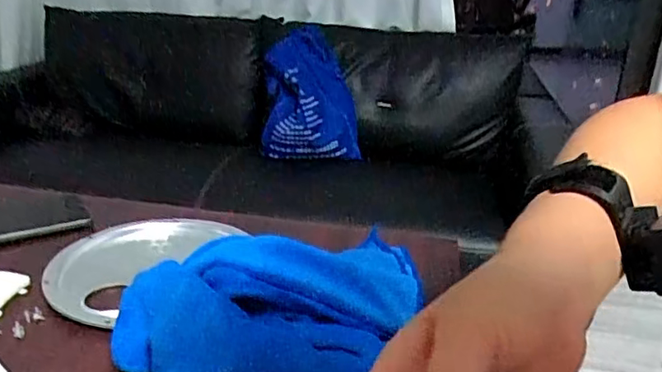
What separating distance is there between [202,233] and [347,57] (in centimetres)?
118.8

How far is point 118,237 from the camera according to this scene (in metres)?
0.54

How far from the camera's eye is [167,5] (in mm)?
2428

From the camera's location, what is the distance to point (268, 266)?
1.237 ft

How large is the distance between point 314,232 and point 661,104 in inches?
13.88

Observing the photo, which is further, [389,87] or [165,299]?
[389,87]

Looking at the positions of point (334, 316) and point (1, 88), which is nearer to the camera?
point (334, 316)

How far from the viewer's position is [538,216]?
274 mm

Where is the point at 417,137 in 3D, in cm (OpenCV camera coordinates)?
(29.6, -16.7, 192.5)

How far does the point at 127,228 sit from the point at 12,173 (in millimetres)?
1755

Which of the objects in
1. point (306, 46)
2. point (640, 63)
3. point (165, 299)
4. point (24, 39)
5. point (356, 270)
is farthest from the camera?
point (640, 63)

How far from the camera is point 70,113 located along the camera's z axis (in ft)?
6.19

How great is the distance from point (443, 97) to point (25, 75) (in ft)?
4.43

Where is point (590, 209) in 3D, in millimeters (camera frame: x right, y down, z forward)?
(133, 12, 289)

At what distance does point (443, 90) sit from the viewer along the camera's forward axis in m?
1.89

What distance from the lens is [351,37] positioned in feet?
5.61

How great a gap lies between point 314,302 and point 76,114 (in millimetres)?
1781

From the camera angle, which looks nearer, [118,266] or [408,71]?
[118,266]

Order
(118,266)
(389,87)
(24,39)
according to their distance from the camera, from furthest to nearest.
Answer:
(24,39) > (389,87) > (118,266)

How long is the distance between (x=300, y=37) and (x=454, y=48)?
558 millimetres

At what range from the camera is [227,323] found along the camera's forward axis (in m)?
0.35

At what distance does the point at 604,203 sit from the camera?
292 mm

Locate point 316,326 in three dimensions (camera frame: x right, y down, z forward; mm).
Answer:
(-9, 91, 367)
